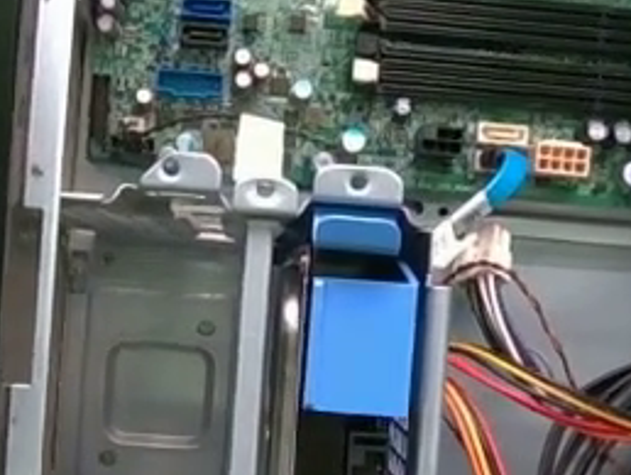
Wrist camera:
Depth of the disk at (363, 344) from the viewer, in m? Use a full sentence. Seen from the camera, the disk at (363, 344) lies at a depth of 0.19 m.
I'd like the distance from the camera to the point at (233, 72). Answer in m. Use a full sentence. The z-distance from the camera to the point at (233, 72) is 0.34 m.
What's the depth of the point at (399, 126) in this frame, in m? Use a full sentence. Seen from the camera, the point at (399, 126) lies at a depth of 0.34 m.
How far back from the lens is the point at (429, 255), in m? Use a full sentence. The depth of the point at (429, 255) is 0.20 m.
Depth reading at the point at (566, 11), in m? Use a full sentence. In this image, the depth of the point at (566, 11) is roughly 0.34 m.
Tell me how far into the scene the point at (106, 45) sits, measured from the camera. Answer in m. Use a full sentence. The distance between the lens and the point at (106, 45) is 0.34 m.
